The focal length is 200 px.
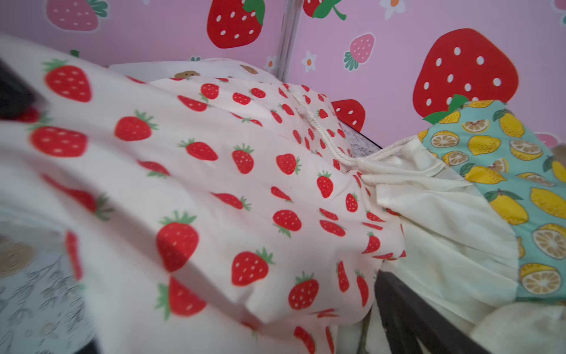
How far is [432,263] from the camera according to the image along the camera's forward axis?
17.7 centimetres

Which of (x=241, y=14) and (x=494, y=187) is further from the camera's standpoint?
(x=241, y=14)

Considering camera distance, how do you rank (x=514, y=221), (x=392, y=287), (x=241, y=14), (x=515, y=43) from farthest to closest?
(x=241, y=14)
(x=515, y=43)
(x=514, y=221)
(x=392, y=287)

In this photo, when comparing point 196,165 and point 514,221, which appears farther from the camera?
point 514,221

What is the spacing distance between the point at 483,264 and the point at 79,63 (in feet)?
0.93

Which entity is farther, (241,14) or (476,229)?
(241,14)

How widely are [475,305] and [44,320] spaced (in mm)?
395

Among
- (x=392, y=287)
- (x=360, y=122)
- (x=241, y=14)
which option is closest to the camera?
(x=392, y=287)

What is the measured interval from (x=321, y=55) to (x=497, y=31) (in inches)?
15.18

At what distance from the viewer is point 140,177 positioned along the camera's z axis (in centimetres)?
8.5

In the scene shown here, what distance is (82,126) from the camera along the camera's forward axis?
0.305 ft

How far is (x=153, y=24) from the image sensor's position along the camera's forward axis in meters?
0.42

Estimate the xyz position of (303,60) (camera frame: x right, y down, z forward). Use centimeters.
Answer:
(7.9, -36.3, 66.9)

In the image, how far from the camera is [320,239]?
0.12 metres

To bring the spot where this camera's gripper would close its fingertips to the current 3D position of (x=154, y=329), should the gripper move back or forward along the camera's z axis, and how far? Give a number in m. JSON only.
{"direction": "back", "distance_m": 0.027}

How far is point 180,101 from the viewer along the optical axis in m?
0.13

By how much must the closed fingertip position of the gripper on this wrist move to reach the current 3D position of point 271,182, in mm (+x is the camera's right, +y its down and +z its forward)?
(-7, -46, 58)

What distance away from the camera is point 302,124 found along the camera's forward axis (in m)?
0.24

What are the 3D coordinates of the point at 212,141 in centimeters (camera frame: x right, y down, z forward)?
(-4.6, -2.2, 13.4)

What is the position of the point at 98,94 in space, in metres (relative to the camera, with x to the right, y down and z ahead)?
(-0.092, -0.038, 0.100)

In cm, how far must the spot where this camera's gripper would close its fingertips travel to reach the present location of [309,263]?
2.4

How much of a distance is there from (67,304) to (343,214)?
301 mm

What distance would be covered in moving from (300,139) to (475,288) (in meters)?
0.19

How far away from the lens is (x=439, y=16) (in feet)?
1.36

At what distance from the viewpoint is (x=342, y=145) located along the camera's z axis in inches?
12.52

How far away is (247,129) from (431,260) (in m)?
0.19

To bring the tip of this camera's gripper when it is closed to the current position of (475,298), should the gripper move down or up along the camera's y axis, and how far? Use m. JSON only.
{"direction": "down", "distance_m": 0.038}
